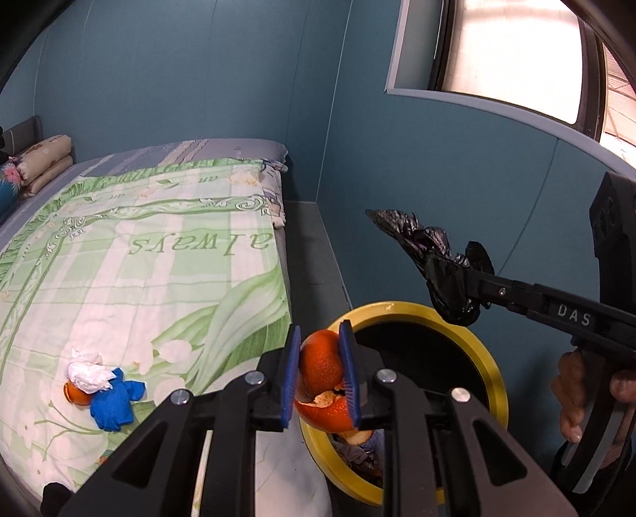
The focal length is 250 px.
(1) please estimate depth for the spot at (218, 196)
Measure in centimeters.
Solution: 64.8 cm
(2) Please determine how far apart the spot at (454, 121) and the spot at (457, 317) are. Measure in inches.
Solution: 19.1 in
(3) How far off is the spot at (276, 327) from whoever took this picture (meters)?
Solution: 0.367 m
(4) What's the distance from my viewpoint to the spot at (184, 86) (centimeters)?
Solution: 107.4 cm
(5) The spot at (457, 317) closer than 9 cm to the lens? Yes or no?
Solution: no
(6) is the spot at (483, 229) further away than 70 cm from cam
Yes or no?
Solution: no
